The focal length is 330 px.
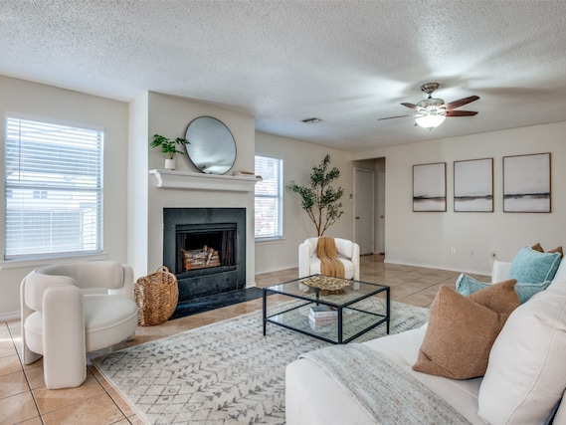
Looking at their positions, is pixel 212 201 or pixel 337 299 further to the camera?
pixel 212 201

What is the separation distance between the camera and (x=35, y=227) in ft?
11.6

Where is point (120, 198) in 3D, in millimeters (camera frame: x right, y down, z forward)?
(-2039, -175, 4145)

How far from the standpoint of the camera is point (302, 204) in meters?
6.32

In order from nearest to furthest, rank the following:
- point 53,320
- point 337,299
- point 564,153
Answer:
point 53,320, point 337,299, point 564,153

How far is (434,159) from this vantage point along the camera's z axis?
247 inches

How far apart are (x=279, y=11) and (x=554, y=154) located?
16.4ft

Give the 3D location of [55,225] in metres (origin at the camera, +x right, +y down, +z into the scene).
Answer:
(-2.54, 0.14, 3.66)

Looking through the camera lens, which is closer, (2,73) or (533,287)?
(533,287)

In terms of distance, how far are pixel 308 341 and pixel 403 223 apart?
4626 millimetres

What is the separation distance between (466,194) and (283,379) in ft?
16.7

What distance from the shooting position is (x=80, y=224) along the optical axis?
385 centimetres

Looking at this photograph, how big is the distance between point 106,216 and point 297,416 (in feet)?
11.9

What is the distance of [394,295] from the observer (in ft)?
14.2

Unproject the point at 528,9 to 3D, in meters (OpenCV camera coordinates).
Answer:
(1.64, -1.35, 2.23)

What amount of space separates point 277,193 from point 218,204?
1820 millimetres

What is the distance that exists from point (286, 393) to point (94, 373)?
5.31 ft

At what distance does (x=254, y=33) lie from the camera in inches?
99.1

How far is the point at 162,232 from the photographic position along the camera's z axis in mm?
3849

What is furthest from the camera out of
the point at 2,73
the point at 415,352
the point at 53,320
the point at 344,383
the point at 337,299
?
the point at 2,73

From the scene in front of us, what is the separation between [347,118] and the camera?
483 centimetres

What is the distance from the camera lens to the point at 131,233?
4108 mm
